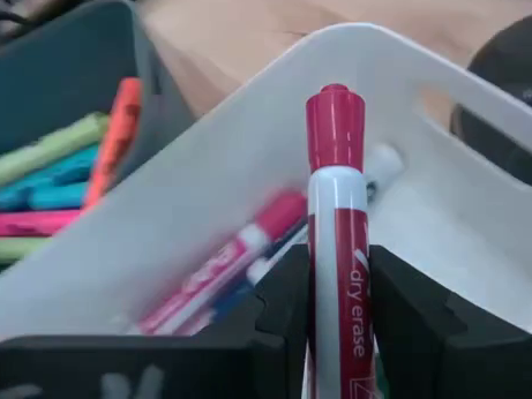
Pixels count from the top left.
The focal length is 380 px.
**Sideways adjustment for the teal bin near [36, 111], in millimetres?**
Just about 190 millimetres left.

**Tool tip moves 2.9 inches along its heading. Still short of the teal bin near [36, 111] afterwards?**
yep

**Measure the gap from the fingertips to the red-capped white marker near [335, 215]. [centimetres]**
The fingertips are 2.1 centimetres from the red-capped white marker near [335, 215].

